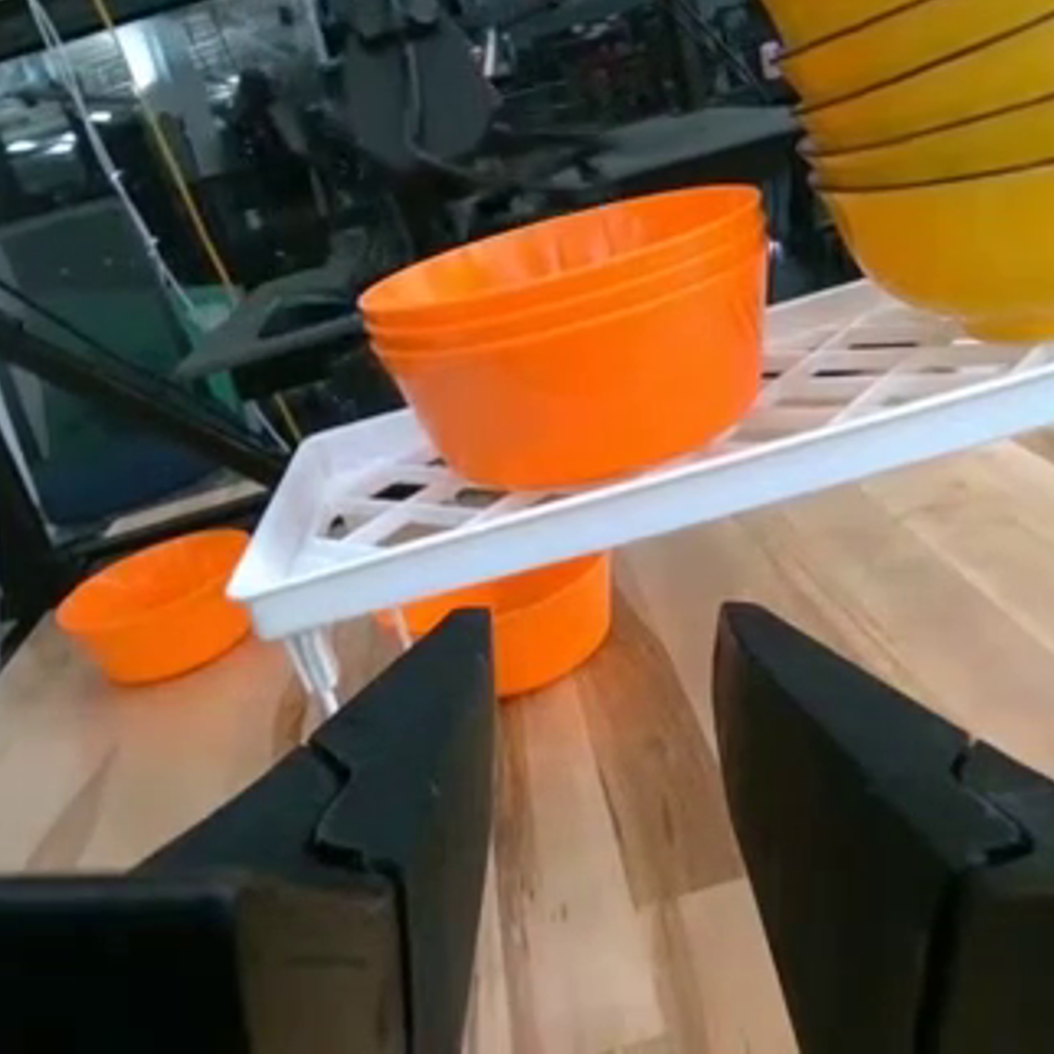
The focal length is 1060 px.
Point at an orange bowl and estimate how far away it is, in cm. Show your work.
Position in the image: (571, 404)
Opposite edges: (425, 428), (761, 344)
Apparent size = √((761 - 425)² + (428 - 344)²) = 346 px
Real size ≈ 9.6 cm
Depth = focal length × real size / apparent size = 1060 × 9.6 / 346 = 29.4 cm
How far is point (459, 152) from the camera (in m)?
0.465
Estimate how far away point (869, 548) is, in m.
0.515
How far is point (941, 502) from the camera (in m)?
0.537
